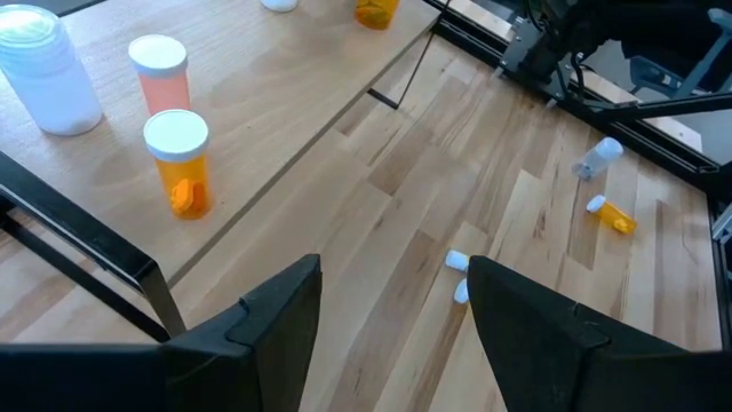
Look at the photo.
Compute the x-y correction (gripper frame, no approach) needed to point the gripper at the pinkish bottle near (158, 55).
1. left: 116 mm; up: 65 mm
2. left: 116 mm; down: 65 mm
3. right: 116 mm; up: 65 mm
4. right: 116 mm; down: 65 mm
1
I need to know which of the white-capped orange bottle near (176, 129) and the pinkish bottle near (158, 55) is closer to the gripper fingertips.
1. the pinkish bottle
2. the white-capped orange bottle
2
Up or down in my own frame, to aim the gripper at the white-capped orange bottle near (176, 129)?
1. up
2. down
1
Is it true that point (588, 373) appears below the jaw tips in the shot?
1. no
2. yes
2
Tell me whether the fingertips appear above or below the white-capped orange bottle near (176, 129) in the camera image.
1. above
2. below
2
